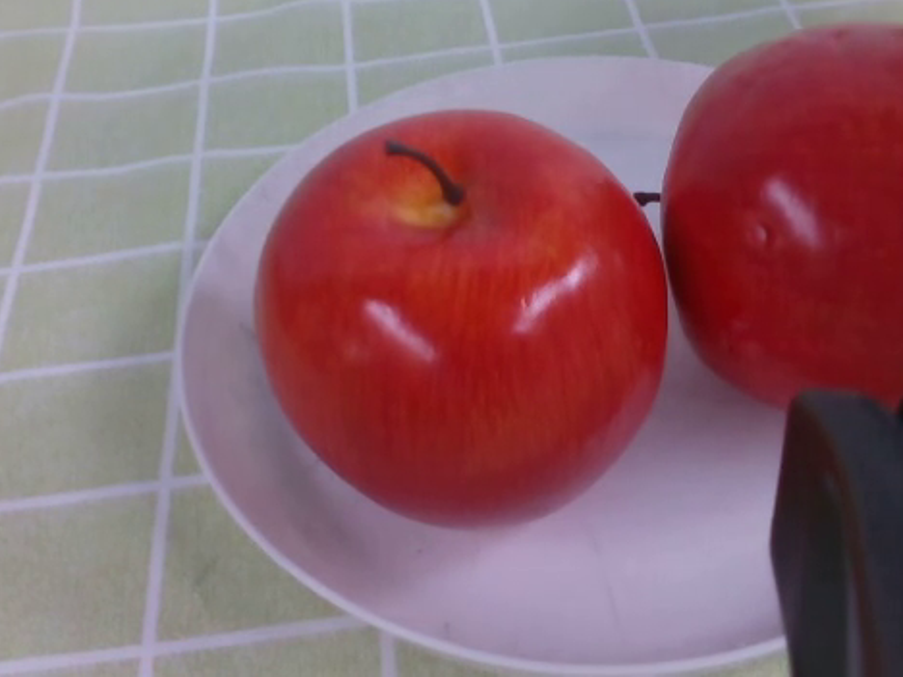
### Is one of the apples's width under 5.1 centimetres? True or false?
False.

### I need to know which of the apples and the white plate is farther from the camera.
white plate

